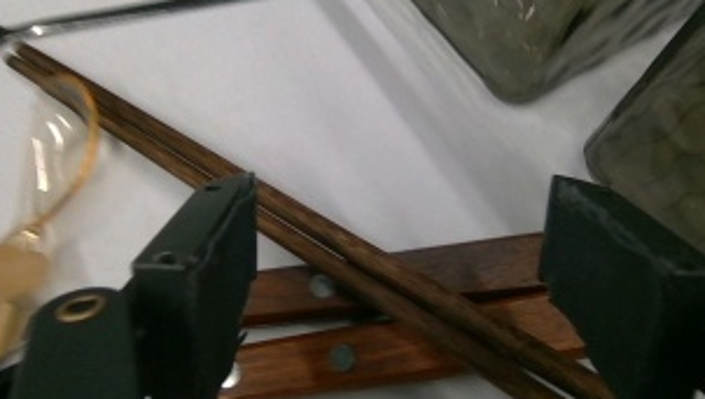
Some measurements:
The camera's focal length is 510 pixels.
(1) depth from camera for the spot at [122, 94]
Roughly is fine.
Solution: Around 0.16 meters.
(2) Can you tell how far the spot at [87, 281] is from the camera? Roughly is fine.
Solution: Estimated at 0.14 meters.
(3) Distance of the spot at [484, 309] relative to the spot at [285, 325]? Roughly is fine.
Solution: About 0.05 meters.
